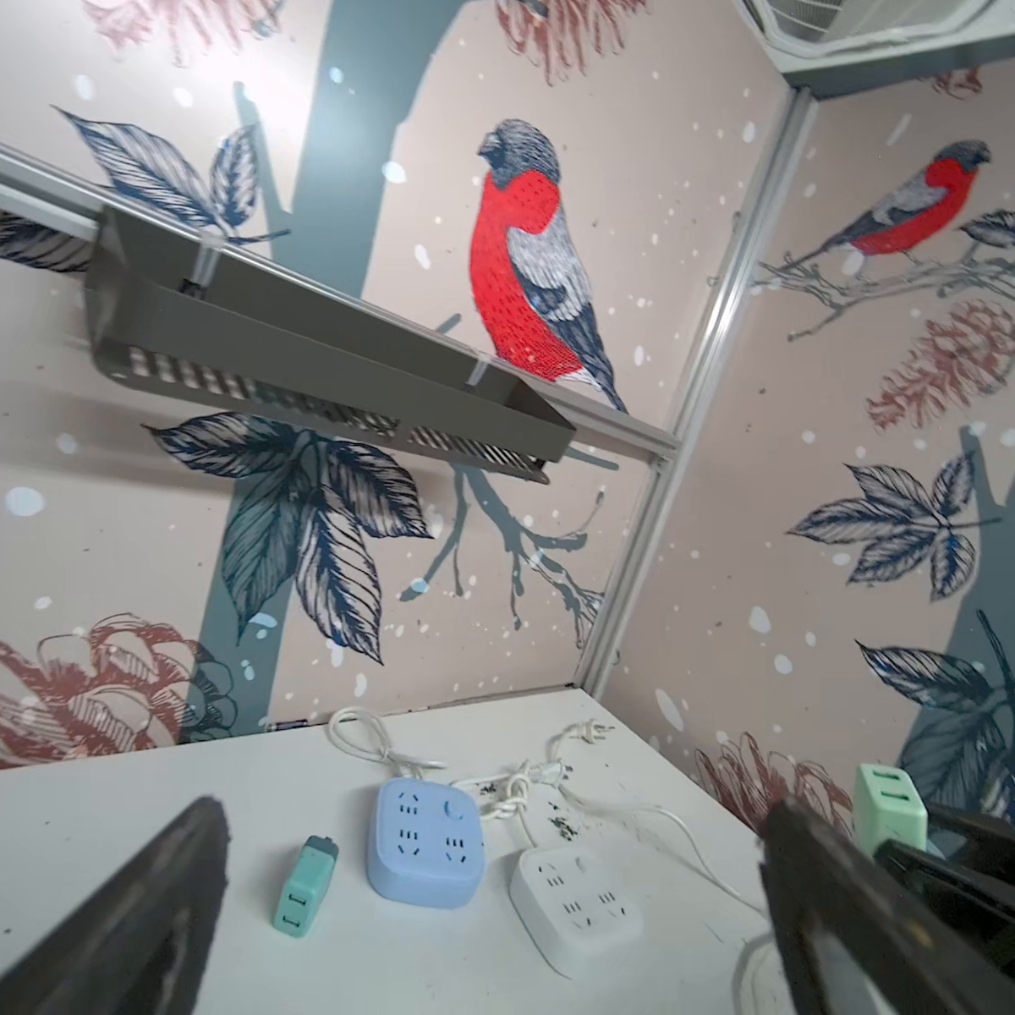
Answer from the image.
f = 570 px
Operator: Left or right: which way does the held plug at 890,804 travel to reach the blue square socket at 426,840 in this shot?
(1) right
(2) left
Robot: 2
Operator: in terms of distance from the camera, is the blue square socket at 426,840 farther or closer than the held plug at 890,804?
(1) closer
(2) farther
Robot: 2
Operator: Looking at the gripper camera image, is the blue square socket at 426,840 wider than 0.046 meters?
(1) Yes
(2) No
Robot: 1
